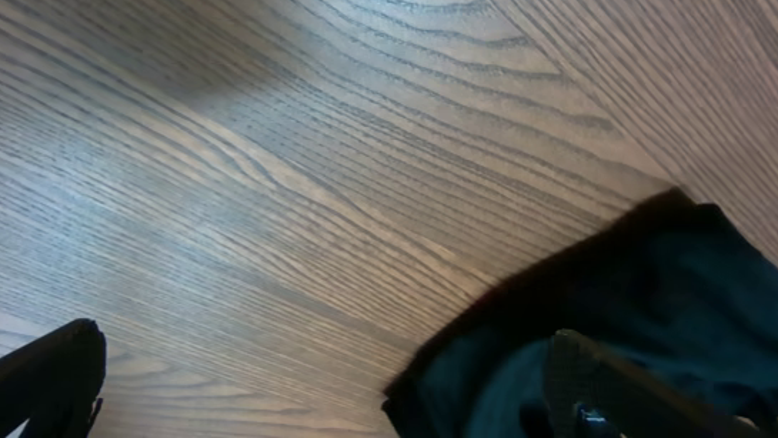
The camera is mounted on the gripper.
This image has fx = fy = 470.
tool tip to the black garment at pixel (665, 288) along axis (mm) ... 173
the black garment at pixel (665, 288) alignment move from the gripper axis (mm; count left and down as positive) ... (-225, 126)
